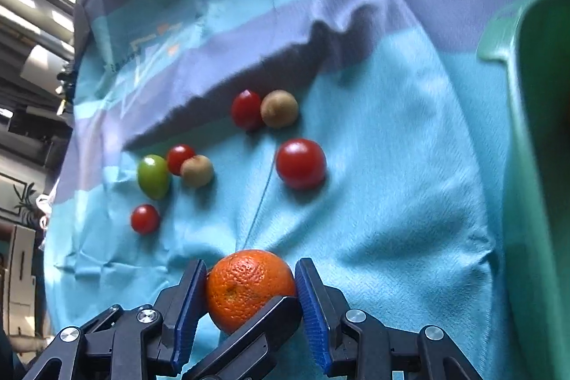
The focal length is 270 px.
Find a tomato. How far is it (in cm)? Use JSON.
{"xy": [300, 161], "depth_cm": 15.1}
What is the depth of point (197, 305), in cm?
9.7
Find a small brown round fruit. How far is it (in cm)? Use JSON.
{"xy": [280, 107], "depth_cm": 18.1}
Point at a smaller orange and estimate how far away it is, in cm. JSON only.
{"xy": [246, 278], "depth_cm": 10.5}
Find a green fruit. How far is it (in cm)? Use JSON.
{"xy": [153, 174], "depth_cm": 23.7}
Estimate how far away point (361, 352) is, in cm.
6.1
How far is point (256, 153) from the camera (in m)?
0.203
